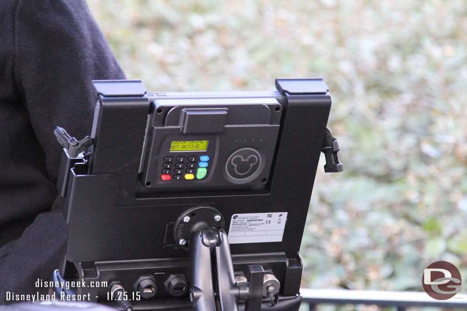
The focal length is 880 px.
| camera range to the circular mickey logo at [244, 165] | 106 cm. |
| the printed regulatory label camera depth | 112 cm. |
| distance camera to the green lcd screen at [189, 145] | 103 cm. |
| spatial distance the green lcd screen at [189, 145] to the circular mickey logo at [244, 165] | 8 cm. |
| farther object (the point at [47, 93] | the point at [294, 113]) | The point at [47, 93]. |
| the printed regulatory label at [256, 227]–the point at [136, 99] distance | 24 cm. |
